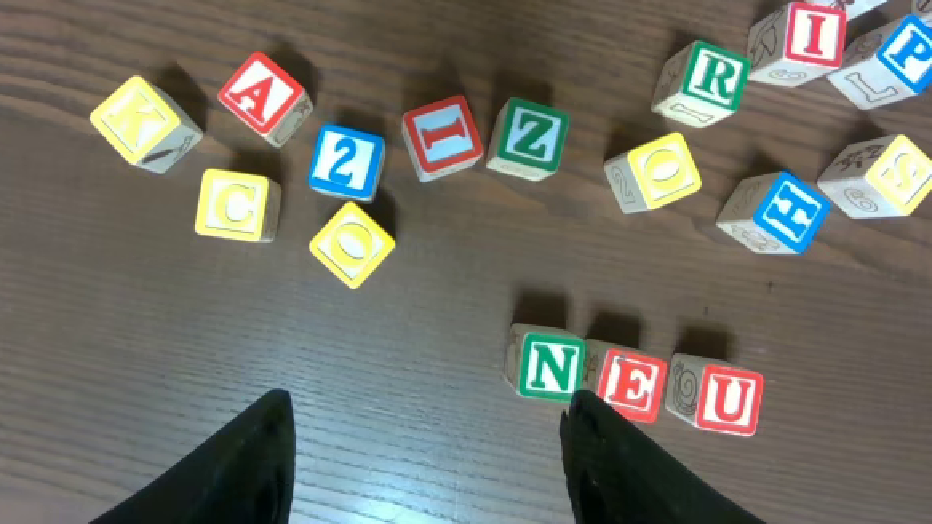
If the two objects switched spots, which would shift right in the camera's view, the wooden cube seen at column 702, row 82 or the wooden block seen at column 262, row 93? the wooden block
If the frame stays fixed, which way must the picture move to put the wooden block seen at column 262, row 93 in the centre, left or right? right
